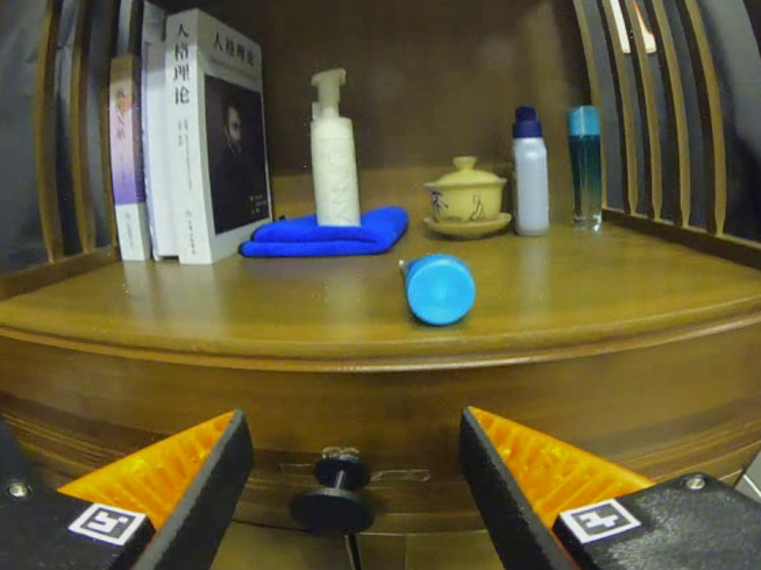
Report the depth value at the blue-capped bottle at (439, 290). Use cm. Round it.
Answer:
20cm
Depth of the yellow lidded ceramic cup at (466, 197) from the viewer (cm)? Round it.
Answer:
40cm
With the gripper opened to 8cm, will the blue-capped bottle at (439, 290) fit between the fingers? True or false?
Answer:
true
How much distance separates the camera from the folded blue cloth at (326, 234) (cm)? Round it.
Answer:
39cm
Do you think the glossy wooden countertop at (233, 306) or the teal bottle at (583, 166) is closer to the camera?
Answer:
the glossy wooden countertop
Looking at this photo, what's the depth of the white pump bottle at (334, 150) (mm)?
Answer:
432mm
